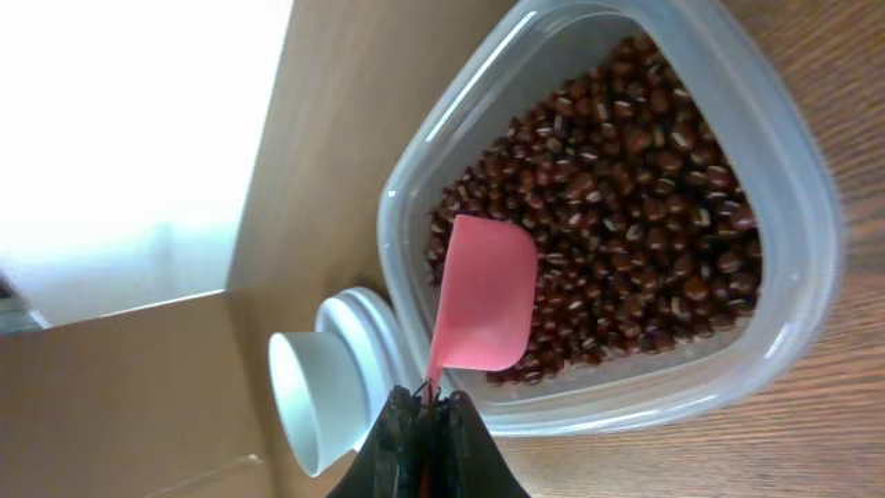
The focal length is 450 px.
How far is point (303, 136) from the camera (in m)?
0.498
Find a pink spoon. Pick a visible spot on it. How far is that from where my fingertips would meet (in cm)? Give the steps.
Where the fingertips would meet: pixel (437, 413), depth ≈ 9.5 cm
Pink spoon: pixel (490, 275), depth ≈ 11.4 cm
Forward = object depth - fingertip depth = 11.4 - 9.5 = 1.9 cm
Right of the fingertips ≈ 1.3 cm
Down from the fingertips ≈ -2.8 cm
Total distance = √(forward² + right² + down²) = √(1.9² + 1.3² + (-2.8)²) = 3.6 cm
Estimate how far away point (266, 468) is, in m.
1.029
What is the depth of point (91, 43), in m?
0.427
